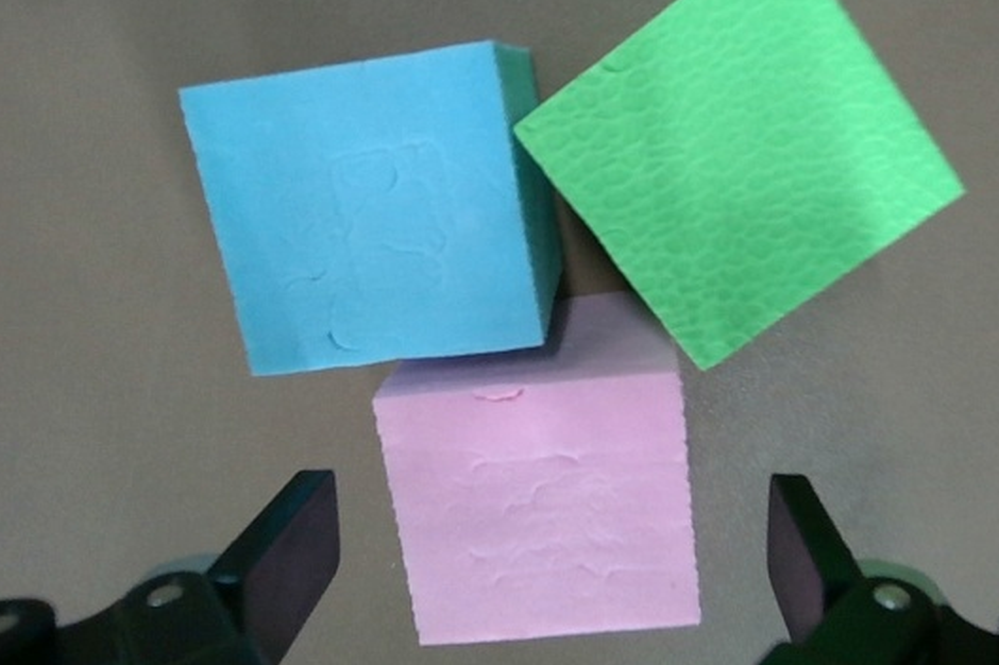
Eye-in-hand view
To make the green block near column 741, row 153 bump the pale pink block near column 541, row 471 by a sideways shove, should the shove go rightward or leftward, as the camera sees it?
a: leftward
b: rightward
a
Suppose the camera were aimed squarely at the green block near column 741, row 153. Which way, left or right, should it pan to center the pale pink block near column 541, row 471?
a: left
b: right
a
